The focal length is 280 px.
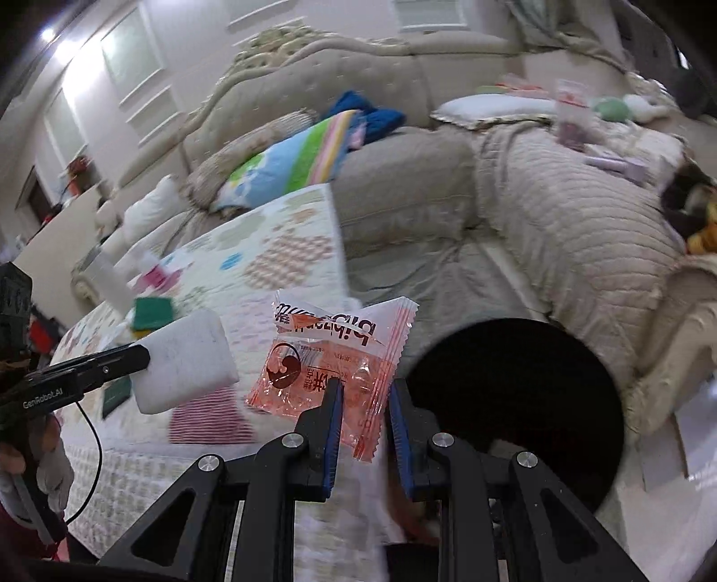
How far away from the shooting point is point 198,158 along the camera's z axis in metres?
1.27

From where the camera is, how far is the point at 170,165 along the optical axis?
1311mm

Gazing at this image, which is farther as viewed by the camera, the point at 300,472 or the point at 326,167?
the point at 326,167

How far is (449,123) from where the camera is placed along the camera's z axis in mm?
1114

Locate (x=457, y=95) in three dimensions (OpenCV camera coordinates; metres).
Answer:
(0.559, -1.296, 1.141)

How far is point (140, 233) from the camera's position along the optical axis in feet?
4.65

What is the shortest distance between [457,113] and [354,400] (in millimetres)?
1432

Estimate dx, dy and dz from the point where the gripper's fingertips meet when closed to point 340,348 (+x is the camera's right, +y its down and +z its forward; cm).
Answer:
(-1.1, -2.1, 1.2)

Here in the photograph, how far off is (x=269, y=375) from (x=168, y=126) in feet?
7.03

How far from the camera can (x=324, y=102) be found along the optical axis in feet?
3.60

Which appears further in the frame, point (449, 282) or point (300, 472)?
point (449, 282)

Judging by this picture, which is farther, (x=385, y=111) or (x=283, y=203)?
(x=385, y=111)

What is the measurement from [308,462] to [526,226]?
89.0 centimetres

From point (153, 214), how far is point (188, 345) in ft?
6.28

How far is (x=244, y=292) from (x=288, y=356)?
0.22m

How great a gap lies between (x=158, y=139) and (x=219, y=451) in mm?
2089

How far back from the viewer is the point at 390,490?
0.16m

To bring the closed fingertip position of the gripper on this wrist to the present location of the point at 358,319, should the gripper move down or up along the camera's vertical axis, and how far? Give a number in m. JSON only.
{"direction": "up", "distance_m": 0.036}

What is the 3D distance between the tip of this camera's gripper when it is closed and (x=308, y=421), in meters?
0.04

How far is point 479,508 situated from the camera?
49 mm

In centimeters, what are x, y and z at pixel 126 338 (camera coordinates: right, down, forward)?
(-39.9, 3.4, 34.5)

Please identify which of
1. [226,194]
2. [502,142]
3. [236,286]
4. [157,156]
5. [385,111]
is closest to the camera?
[236,286]

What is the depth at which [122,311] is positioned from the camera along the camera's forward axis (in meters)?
0.43

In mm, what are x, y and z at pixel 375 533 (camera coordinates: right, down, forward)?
(9, 136, 136)

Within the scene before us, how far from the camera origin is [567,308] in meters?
0.57

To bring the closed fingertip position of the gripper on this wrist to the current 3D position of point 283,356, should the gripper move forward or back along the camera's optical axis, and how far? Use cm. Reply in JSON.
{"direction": "forward", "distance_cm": 2.2}

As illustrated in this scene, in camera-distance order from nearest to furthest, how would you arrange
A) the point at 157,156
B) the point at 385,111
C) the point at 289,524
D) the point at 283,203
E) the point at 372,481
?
the point at 289,524
the point at 372,481
the point at 283,203
the point at 385,111
the point at 157,156
